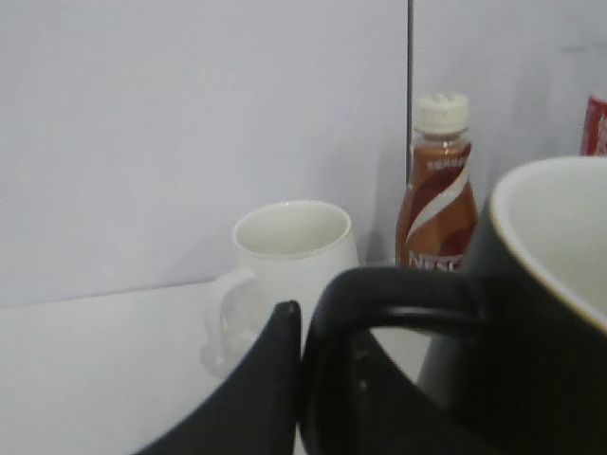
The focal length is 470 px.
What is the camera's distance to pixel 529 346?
0.239 feet

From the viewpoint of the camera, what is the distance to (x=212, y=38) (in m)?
0.34

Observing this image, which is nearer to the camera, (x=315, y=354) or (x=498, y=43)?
(x=315, y=354)

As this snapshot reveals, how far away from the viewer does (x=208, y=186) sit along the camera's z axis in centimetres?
38.8

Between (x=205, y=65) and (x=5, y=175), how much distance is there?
178mm

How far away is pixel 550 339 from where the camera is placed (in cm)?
7.0

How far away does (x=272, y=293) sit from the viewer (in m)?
0.29

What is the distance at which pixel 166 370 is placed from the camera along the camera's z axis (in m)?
0.32

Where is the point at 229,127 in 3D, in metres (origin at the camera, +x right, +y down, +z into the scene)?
(-0.058, -0.067, 0.370)

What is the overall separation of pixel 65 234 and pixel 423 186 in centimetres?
29.1

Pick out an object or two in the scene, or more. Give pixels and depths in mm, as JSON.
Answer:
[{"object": "black cup", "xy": [550, 303], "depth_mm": 69}, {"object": "white mug", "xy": [289, 257], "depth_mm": 281}]

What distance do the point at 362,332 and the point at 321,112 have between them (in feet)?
0.96

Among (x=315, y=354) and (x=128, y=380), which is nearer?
(x=315, y=354)

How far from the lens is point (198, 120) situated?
0.36 meters

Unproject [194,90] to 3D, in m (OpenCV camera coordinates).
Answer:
(-0.082, -0.092, 0.355)

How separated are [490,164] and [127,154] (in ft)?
0.99

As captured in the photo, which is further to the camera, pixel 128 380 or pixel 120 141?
pixel 120 141

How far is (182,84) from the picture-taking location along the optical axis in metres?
0.35
